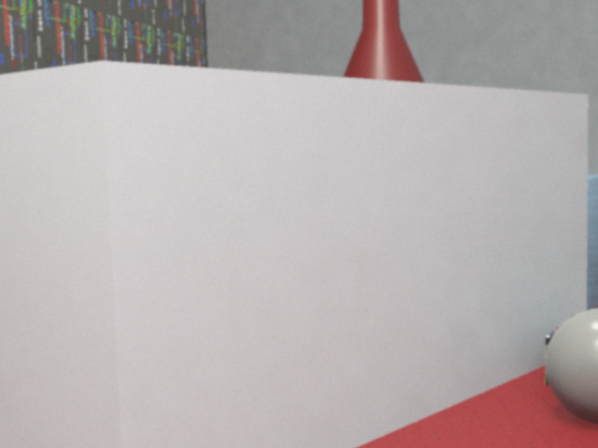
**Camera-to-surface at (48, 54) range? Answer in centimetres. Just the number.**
77.1

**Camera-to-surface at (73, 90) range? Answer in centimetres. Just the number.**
31.1

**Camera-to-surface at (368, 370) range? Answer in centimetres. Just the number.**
41.4

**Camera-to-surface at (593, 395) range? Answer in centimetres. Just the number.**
40.8

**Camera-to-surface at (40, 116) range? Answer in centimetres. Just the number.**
32.7

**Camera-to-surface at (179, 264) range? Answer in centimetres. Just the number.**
32.7

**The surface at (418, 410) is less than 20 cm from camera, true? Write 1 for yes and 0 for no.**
0

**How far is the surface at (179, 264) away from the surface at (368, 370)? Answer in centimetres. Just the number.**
12.8

